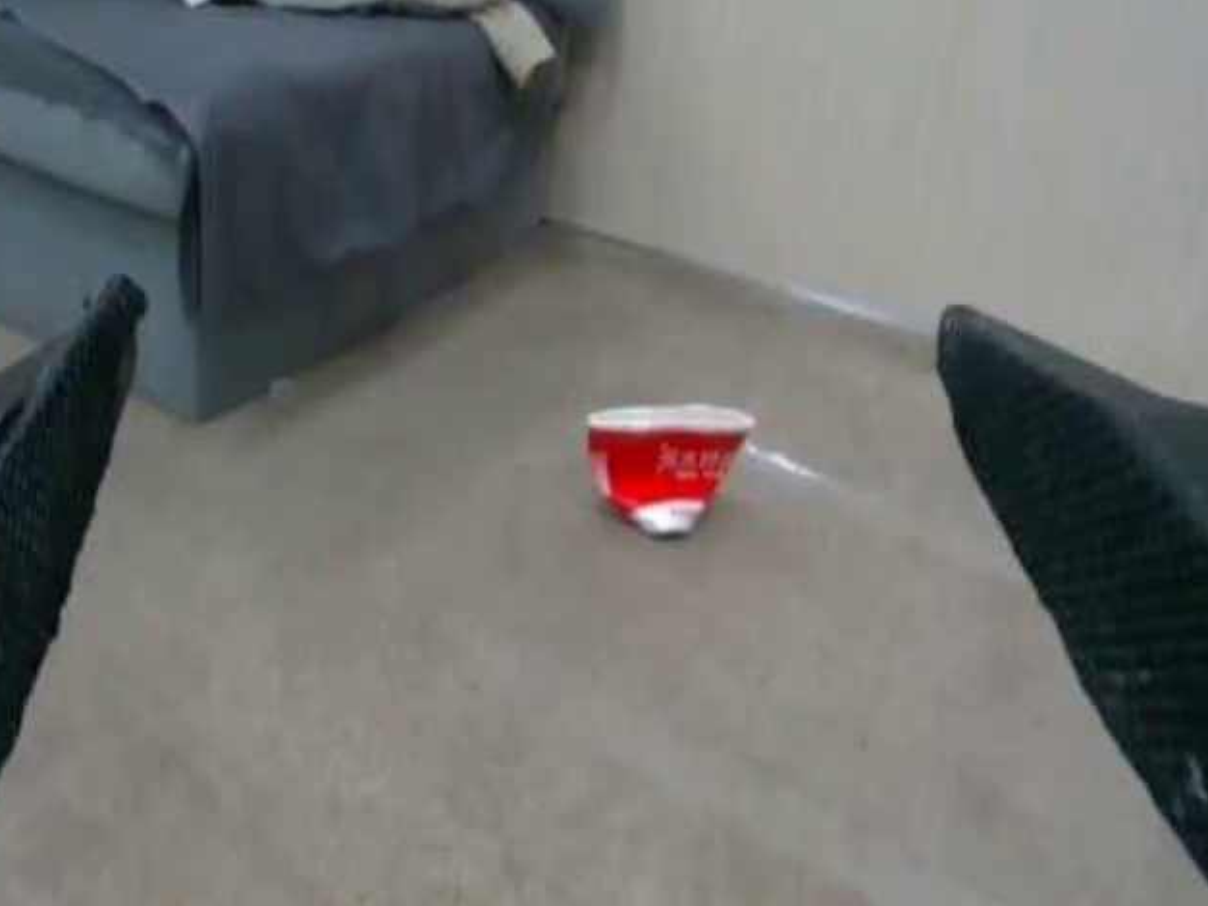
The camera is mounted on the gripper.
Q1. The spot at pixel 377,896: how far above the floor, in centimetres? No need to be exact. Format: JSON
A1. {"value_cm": 0}

